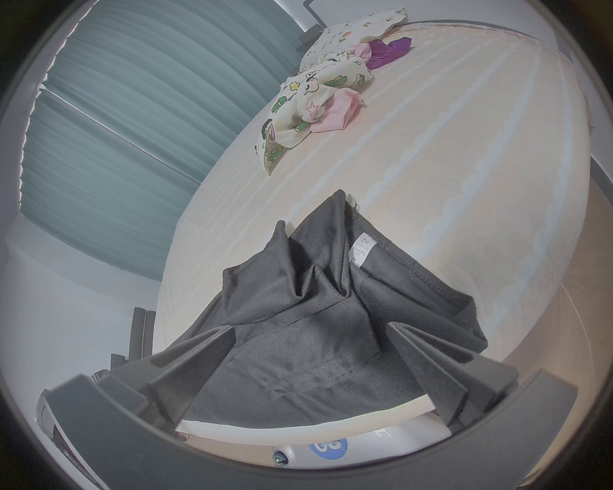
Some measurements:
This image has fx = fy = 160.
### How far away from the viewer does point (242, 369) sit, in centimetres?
It's 17 cm away.

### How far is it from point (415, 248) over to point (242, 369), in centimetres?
Somewhere around 23 cm.

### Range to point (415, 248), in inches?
Somewhere near 5 in.

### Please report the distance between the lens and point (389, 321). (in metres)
Estimated at 0.11 m.

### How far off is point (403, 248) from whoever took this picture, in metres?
Around 0.12 m.

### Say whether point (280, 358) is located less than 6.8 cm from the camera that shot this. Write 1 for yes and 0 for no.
0

